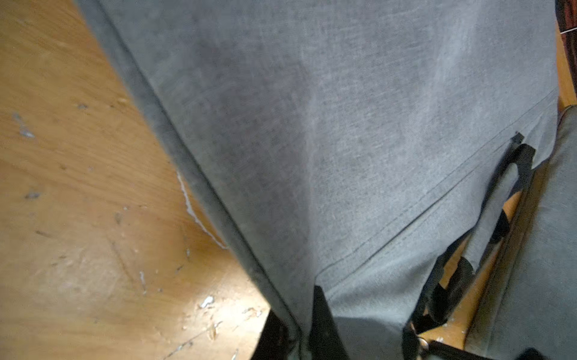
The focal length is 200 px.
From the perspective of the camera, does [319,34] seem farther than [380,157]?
No

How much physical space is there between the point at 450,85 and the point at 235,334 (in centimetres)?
20.5

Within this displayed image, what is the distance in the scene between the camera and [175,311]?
4.05 inches

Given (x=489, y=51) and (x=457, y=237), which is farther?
(x=457, y=237)

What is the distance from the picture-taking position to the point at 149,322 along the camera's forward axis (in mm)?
98

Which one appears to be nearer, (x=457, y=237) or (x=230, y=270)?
(x=230, y=270)

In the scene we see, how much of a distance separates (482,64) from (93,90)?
24.7cm

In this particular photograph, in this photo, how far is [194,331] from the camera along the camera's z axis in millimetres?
108

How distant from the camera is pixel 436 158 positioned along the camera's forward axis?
5.70 inches

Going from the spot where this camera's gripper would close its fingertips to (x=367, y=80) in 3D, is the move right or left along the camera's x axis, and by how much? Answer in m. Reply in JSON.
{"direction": "right", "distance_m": 0.042}

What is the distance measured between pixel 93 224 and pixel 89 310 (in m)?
0.036

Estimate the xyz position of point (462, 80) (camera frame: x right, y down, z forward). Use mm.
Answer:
(125, -66, 145)

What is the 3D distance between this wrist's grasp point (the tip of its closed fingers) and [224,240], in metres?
0.040

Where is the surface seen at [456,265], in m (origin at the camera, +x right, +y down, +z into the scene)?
(0.172, 0.084, 0.207)

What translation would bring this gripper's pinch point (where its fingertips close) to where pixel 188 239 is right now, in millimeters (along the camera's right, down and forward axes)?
(-51, -21, 8)

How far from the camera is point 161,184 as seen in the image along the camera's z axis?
0.095 m

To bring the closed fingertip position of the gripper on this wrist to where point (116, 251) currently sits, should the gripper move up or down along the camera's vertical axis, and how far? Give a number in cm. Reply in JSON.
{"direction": "up", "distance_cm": 2.0}

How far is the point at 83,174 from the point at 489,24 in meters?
0.268

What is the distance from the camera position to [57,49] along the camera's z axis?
7.6 centimetres

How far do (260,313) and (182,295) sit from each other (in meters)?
0.048

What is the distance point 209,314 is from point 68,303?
0.059m

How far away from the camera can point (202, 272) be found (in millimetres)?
107

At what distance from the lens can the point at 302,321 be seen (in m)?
0.080

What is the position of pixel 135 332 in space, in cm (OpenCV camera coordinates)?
(-7.4, 6.9, 9.6)

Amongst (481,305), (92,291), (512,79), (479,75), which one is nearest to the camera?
(92,291)

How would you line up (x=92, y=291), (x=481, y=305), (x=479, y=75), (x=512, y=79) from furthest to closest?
(x=481, y=305) → (x=512, y=79) → (x=479, y=75) → (x=92, y=291)

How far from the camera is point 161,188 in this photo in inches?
3.75
